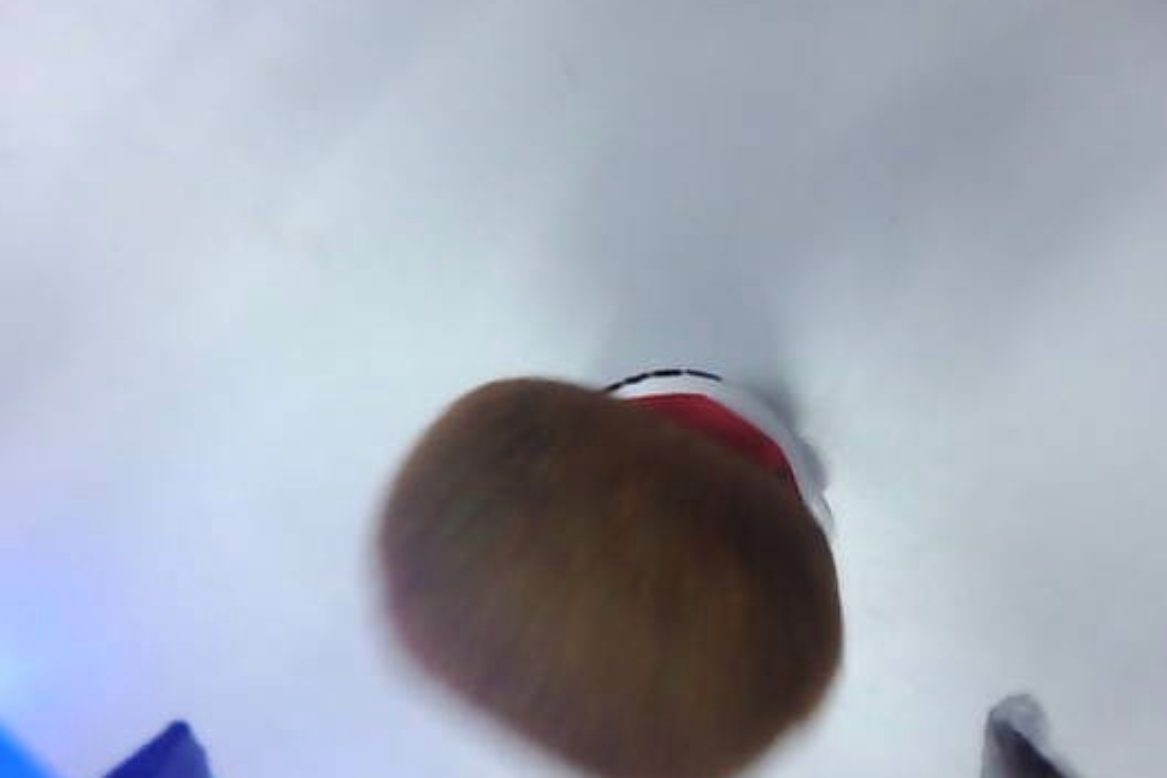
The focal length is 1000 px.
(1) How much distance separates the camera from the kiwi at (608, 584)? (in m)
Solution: It's roughly 0.131m from the lens.
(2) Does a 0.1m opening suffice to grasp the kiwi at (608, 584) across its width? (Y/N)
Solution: Y
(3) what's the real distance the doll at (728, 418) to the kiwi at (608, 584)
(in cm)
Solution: Just about 6.8cm.
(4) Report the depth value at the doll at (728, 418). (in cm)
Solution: It's about 19.5cm away.
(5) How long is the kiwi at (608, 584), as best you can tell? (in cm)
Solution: 6.8cm or so.
